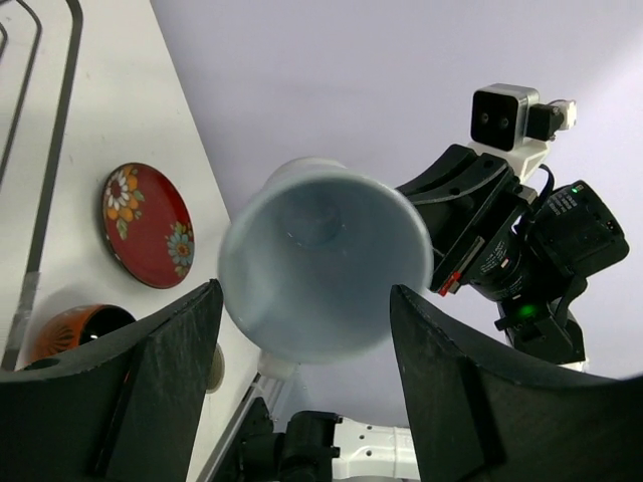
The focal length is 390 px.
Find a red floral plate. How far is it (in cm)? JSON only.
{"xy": [146, 218], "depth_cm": 49.4}
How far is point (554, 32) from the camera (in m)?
0.580
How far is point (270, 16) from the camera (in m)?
0.640
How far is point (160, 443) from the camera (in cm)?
9.5
